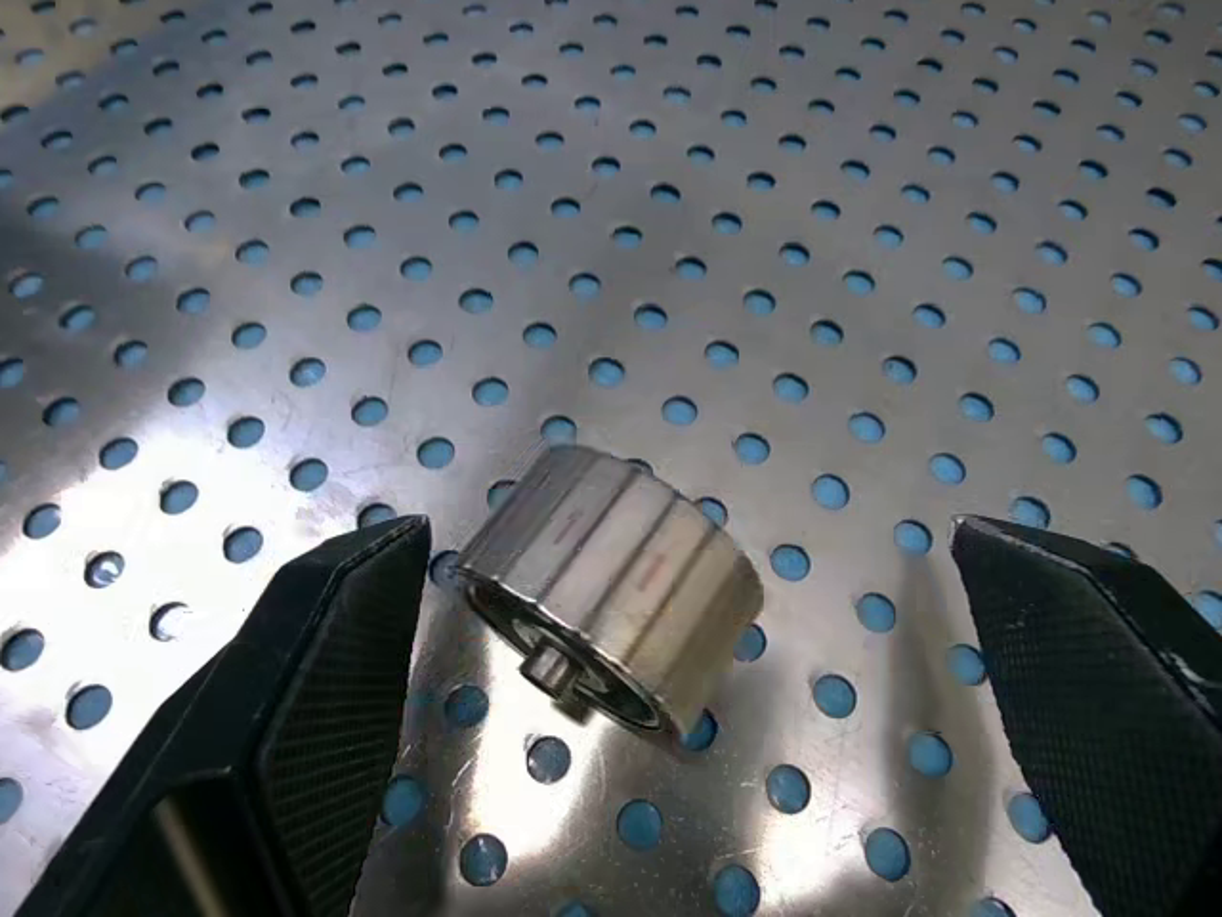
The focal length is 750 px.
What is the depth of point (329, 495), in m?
0.125
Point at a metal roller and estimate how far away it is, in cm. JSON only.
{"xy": [625, 597], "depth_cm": 8.7}
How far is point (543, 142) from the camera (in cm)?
17.0
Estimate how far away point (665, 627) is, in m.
0.087
